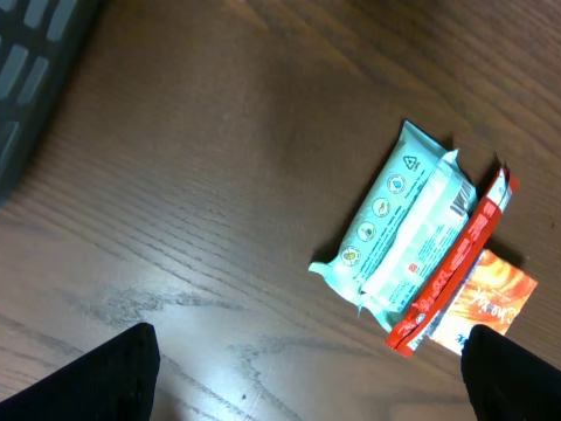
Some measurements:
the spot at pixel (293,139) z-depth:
262 mm
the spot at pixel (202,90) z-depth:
256 mm
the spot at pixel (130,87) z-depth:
254 mm
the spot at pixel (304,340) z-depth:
277 mm
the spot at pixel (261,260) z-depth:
270 mm
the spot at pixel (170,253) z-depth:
266 mm
